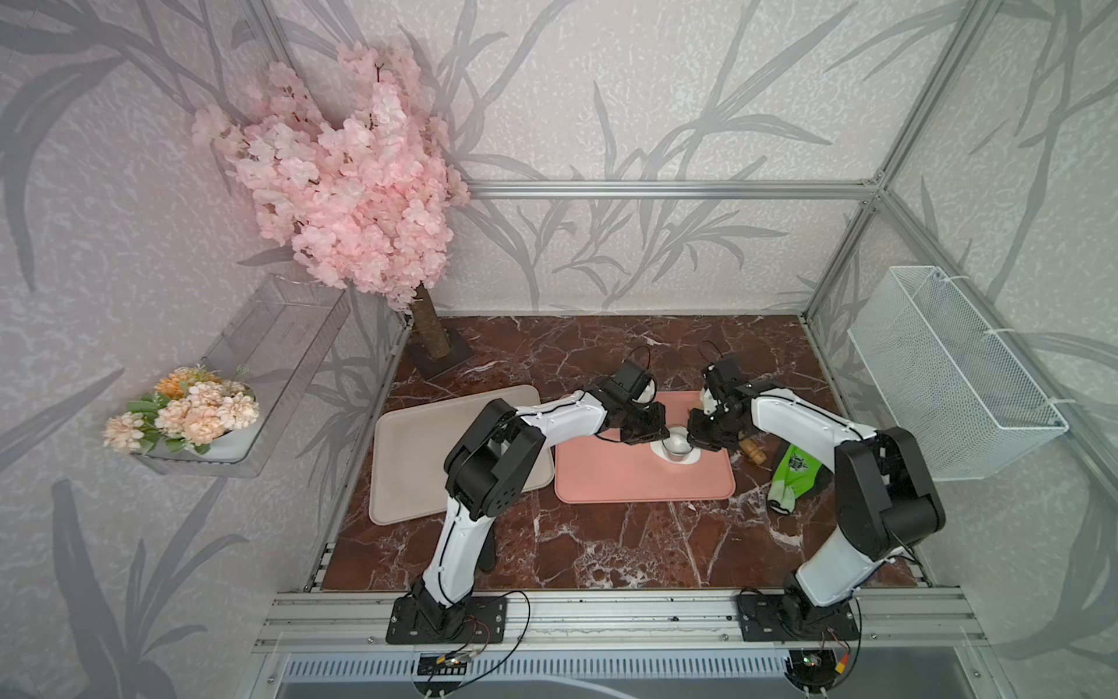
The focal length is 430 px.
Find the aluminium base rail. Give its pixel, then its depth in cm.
(295, 620), 76.6 cm
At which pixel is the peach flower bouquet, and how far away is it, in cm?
(193, 408), 50.3 cm
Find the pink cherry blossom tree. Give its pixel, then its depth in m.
(367, 197), 0.700 m
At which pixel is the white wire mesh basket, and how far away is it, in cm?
(975, 413), 60.9 cm
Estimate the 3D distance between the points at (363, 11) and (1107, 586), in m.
1.406
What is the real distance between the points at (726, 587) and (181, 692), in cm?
85.3
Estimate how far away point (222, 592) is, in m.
0.671
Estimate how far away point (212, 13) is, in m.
0.649
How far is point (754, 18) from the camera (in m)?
0.742
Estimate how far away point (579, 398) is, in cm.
69.4
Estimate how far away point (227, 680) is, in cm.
68.8
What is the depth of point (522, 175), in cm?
95.5
